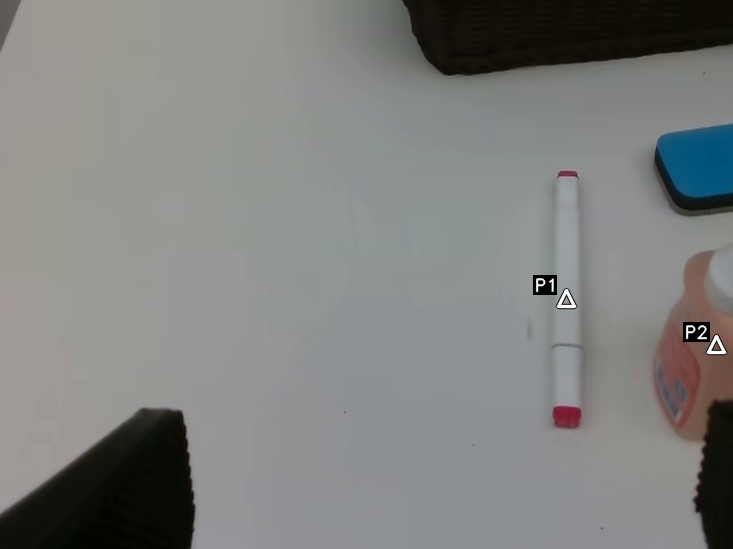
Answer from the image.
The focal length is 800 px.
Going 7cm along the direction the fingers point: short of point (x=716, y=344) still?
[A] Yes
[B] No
[A] Yes
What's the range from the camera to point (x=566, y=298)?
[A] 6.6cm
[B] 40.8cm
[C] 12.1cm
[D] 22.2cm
[B] 40.8cm
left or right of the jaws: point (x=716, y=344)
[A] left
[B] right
[B] right
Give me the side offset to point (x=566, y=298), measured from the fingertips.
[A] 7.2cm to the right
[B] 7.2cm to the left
[A] 7.2cm to the right
